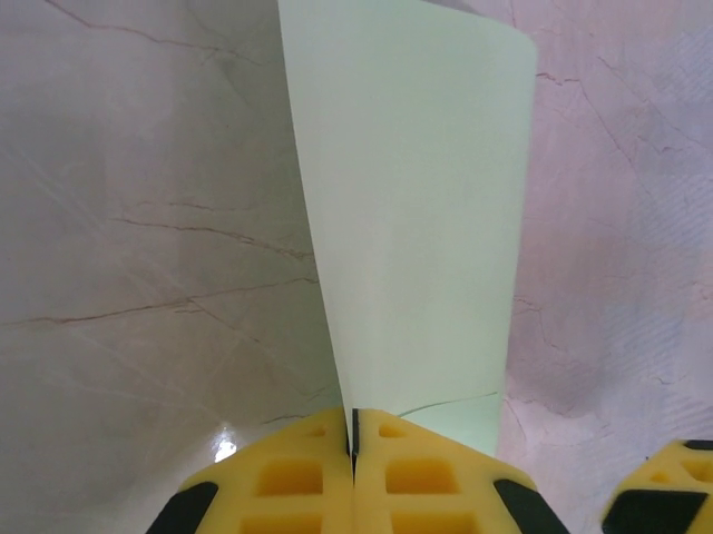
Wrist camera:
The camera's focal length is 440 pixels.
Give me the direct distance from the surface at (332, 20) to the surface at (667, 266). Report lengths in centimeters.
24.4 cm
Distance between the surface at (689, 144) and the surface at (218, 293) please
Report lengths in centimeters.
26.5 cm
Between the surface at (689, 144) and the surface at (86, 297), which is nearer the lens?
the surface at (86, 297)
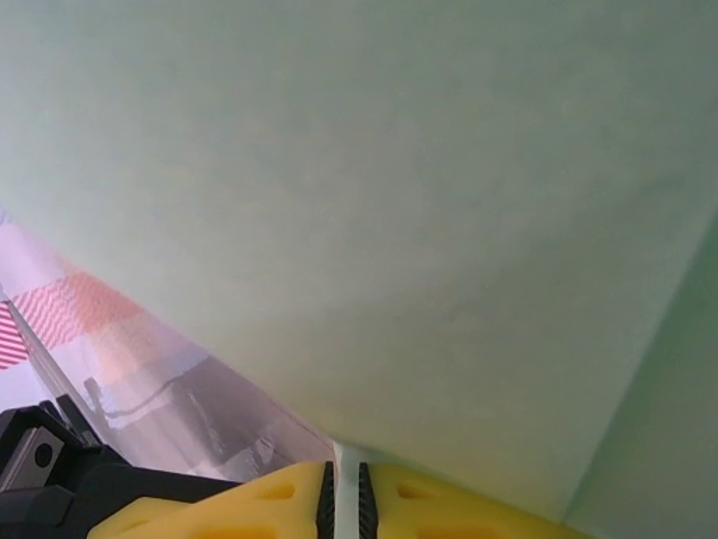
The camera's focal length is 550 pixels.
Give me the direct distance from the surface at (401, 218) to the surface at (533, 205). Report lengths in centimeters.
1.8 cm
Distance between the surface at (425, 524) and the surface at (283, 178) please
Report lengths in centimeters.
5.2 cm
